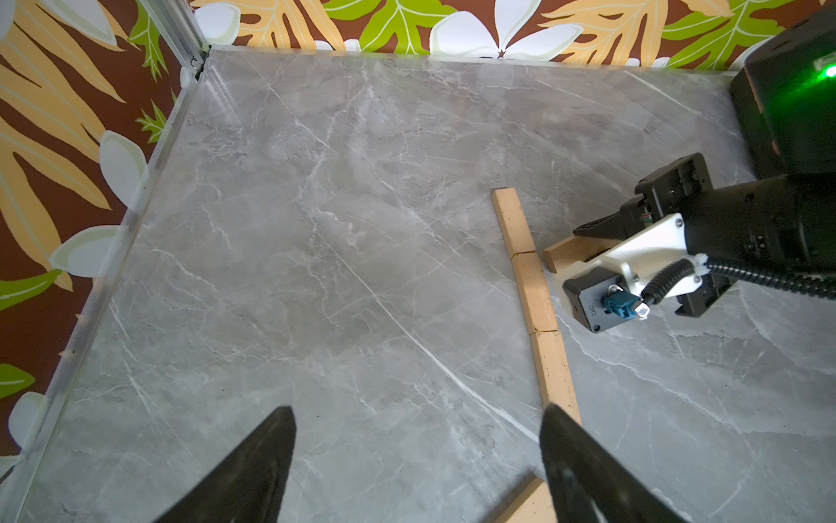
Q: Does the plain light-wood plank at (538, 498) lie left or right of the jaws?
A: My answer: right.
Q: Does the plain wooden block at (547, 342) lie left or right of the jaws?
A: My answer: right.
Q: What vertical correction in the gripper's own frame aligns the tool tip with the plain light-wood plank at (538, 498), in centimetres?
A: It's 16.6 centimetres down in the gripper's frame.
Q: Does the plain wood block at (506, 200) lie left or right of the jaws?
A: My answer: right.
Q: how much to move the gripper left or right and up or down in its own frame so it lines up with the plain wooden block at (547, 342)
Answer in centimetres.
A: Go 12.0 centimetres right and 9.8 centimetres down.
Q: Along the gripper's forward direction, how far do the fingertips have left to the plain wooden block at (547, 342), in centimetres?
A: Roughly 14.5 centimetres ahead of the tips.
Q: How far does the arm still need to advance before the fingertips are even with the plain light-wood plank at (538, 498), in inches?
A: 2.3 inches in the pointing direction.
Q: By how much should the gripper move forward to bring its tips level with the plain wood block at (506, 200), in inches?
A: 10.1 inches forward.
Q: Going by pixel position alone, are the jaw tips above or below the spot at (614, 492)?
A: In the camera image, the jaw tips are above the spot at (614, 492).
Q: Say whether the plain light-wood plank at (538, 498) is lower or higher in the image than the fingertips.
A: The plain light-wood plank at (538, 498) is lower in the image.
